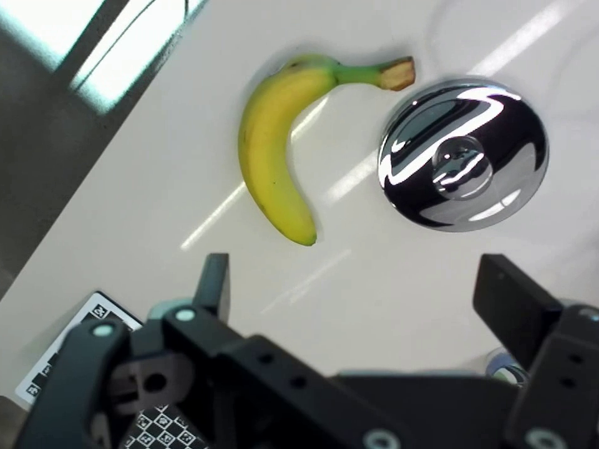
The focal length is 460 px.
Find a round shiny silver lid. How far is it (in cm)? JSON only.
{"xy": [462, 154], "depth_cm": 37.5}
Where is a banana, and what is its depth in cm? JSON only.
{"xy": [312, 73], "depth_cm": 34.7}
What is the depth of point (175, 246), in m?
0.504
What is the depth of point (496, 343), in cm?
46.3
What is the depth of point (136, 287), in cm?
55.4
